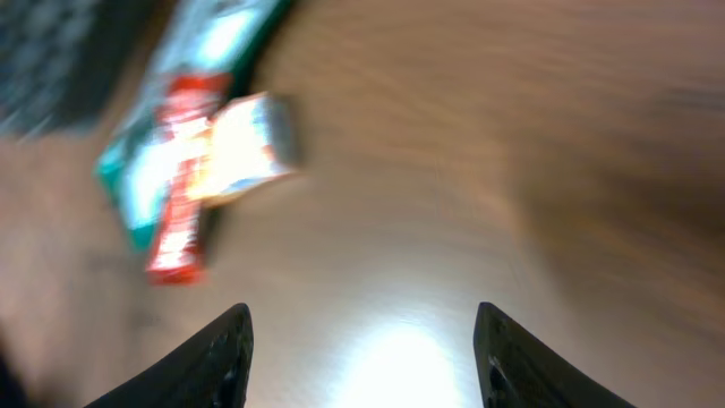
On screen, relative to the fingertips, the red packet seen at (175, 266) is higher.
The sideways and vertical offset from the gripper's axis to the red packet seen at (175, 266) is 0.132 metres left and 0.078 metres down.
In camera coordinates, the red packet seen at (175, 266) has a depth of 0.260 metres.
